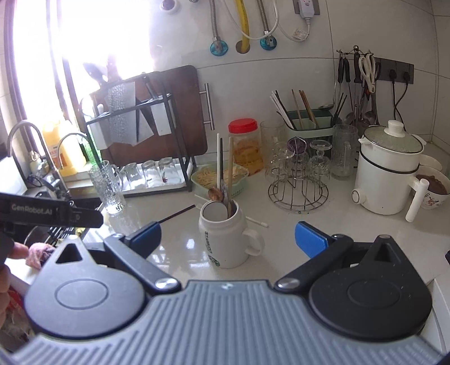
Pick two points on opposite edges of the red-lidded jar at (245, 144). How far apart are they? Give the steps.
Actual size: about 18.0 cm
Edge pixels: (241, 119), (250, 174)
Size in pixels = sqrt((250 - 241)^2 + (174 - 119)^2) = 56 px
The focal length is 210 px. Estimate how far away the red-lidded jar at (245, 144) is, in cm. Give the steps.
Distance = focal length * actual size / size in pixels = 210 * 18.0 / 56 = 67.5 cm
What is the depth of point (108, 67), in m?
0.448
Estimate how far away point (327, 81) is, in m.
0.605
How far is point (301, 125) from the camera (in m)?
0.612
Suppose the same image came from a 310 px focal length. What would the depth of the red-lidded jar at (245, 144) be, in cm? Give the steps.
Distance = focal length * actual size / size in pixels = 310 * 18.0 / 56 = 99.6 cm
